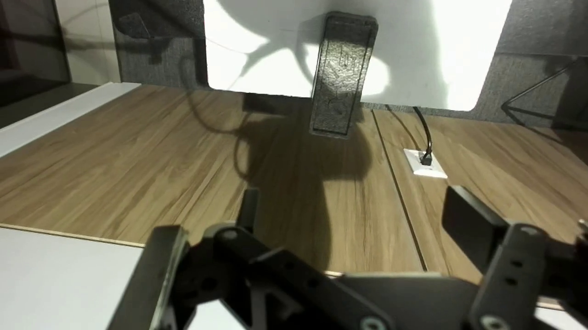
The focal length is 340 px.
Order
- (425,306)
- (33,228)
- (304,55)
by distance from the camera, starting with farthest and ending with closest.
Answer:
(33,228)
(304,55)
(425,306)

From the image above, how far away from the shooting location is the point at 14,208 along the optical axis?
0.649 metres

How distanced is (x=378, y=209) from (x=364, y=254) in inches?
5.83

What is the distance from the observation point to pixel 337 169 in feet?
2.876

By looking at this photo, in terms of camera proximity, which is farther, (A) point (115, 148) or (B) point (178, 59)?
(B) point (178, 59)

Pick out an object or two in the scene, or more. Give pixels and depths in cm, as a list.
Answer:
- wall outlet [427,164]: 91.0 cm

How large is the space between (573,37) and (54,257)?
2.534 ft

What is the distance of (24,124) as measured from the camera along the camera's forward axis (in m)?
1.021

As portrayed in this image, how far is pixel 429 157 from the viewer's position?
0.902m

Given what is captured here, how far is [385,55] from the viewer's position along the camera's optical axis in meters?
0.356

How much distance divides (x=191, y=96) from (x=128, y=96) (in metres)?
0.232

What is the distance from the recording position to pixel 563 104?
1.142 meters

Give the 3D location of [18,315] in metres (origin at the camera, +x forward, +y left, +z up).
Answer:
(0.451, 0.368, -0.201)

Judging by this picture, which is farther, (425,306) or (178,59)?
(178,59)

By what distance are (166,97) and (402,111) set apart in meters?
0.911

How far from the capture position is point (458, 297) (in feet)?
0.292

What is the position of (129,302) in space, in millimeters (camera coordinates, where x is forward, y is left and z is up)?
(83, 41, -34)

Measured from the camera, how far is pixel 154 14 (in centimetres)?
41.8
